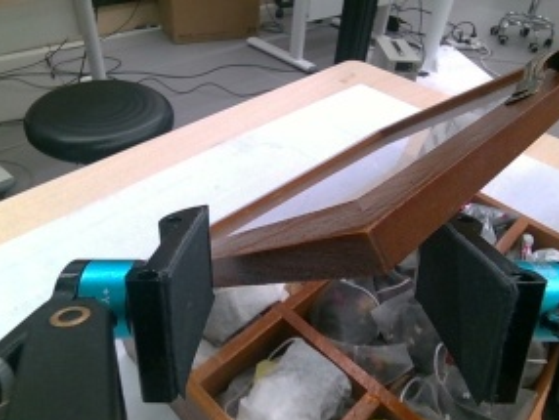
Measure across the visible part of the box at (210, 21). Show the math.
Actual size ≈ 55.2 cm
Edges: (161, 21), (258, 21)
Size in the image = 258 - 161 = 97 px
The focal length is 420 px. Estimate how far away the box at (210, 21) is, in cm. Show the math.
Depth = focal length × actual size / size in the image = 420 × 55.2 / 97 = 239.0 cm
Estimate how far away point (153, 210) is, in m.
0.360
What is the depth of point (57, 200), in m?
0.381
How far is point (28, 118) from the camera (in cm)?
87.9
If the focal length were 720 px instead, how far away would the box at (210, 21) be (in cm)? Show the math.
Depth = focal length × actual size / size in the image = 720 × 55.2 / 97 = 409.7 cm
